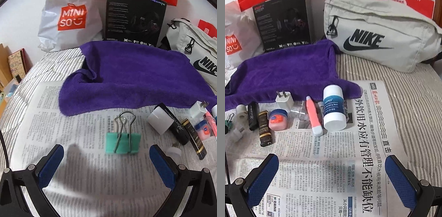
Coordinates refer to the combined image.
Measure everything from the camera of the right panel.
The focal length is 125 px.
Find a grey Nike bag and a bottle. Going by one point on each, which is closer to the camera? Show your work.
Grey Nike bag: pixel (382, 36), depth ≈ 25.1 cm
Bottle: pixel (333, 108), depth ≈ 19.5 cm
Comparison: 19.5 < 25.1
Closer: bottle
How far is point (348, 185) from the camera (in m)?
0.16
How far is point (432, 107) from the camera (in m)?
0.23
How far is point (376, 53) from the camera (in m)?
0.30
